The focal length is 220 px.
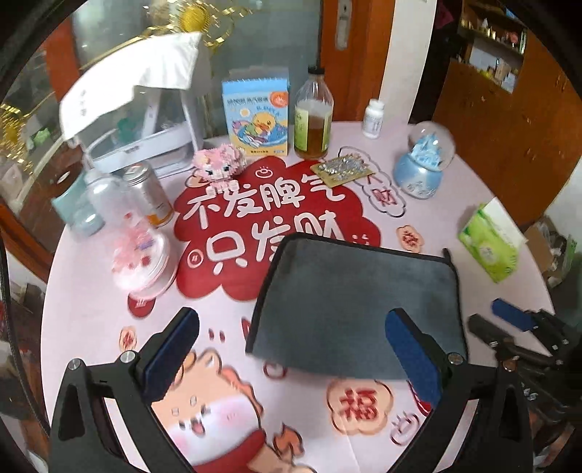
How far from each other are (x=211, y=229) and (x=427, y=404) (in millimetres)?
419

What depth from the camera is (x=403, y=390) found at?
0.215 metres

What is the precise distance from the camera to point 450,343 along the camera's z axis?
22.7 cm

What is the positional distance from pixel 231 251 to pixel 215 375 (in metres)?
0.177

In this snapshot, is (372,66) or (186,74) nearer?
(186,74)

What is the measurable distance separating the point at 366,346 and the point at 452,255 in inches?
9.54

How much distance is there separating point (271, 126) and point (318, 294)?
1.074 feet

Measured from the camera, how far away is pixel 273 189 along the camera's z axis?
1.310ft

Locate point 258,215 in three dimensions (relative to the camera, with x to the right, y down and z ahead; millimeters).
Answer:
(-51, -50, 364)

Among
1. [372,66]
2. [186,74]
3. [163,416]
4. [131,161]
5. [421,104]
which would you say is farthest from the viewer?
[421,104]

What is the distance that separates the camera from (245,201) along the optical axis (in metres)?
0.382

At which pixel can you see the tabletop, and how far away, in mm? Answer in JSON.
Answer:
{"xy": [429, 204], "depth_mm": 394}

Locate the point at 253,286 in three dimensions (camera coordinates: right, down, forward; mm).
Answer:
(-48, 54, 296)

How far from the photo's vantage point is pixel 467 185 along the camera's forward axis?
449 millimetres

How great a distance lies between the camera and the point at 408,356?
82 millimetres

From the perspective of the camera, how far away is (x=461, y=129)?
54.40 inches

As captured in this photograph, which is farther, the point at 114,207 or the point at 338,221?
the point at 338,221

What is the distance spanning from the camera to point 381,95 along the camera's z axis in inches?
20.55
